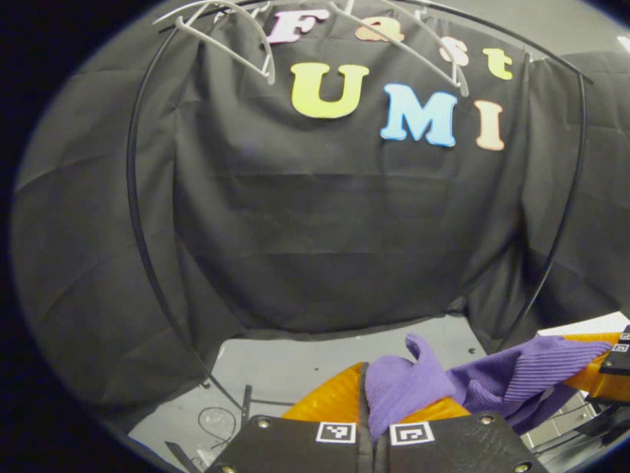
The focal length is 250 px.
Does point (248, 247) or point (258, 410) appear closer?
point (258, 410)

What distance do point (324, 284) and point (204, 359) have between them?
0.686 meters

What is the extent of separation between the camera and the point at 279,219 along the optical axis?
3.270 ft

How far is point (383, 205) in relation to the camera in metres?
0.993

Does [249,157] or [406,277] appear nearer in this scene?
[249,157]

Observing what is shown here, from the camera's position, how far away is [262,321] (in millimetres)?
1156

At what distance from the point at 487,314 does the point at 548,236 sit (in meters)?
0.646

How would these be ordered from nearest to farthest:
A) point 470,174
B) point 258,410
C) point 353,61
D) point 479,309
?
point 258,410
point 353,61
point 470,174
point 479,309

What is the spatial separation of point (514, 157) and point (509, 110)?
30.0 cm

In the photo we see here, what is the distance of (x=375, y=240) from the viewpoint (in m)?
1.042

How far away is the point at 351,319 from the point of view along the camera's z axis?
1.176 metres

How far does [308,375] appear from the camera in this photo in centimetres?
88.2

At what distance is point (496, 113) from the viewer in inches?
32.46

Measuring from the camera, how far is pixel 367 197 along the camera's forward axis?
981mm

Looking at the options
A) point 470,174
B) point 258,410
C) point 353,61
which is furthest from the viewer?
point 470,174

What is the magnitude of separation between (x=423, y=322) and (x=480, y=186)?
901 millimetres

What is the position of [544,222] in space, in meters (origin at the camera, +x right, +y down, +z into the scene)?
(1.031, -0.079, 0.752)

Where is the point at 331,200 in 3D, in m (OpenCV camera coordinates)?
(0.062, -0.167, 0.979)

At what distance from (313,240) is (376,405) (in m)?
0.951

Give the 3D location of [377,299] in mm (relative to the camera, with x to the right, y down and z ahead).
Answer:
(297, 353, 1144)

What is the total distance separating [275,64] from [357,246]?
0.996 metres

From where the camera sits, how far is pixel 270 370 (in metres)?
0.898
